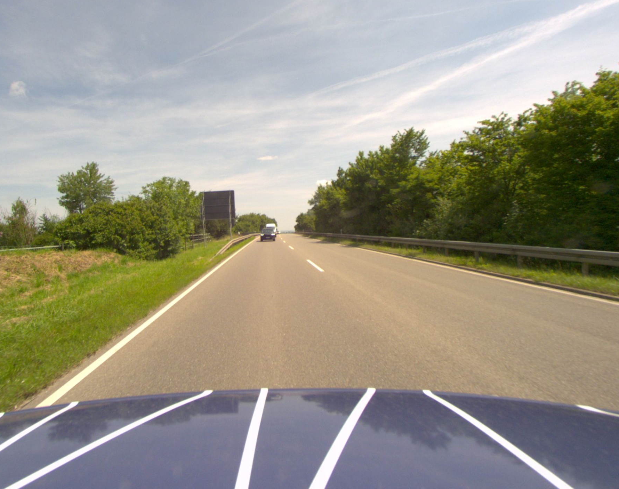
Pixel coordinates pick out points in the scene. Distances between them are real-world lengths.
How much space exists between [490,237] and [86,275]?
1726 cm

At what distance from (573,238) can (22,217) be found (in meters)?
58.7

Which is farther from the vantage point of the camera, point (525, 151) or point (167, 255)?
point (167, 255)

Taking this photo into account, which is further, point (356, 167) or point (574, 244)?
point (356, 167)

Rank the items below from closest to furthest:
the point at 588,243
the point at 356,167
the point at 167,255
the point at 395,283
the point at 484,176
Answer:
the point at 395,283
the point at 588,243
the point at 484,176
the point at 167,255
the point at 356,167

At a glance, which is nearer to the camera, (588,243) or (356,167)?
(588,243)

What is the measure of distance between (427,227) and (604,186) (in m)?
9.87

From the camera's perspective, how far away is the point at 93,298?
7516 millimetres

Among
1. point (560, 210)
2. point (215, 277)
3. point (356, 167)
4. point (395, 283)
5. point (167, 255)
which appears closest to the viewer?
point (395, 283)

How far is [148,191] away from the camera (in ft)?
75.8

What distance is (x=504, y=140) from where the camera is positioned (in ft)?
52.2

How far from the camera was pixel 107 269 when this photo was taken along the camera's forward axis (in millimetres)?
11572

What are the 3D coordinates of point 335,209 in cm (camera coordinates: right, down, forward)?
(339, -535, 4829)

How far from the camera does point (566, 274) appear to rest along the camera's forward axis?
10.7m

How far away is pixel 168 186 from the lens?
2164cm

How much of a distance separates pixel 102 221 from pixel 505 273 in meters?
15.9

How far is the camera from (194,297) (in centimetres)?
764

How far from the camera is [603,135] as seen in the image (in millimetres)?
10105

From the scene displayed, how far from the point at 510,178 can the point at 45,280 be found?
18190 mm

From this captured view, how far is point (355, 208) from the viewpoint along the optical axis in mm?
35906

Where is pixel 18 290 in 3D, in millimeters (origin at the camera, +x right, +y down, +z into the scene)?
(-8006, 1273, 7650)

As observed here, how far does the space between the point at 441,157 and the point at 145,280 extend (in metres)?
22.9

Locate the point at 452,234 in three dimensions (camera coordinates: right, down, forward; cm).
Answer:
(735, -58, 1809)
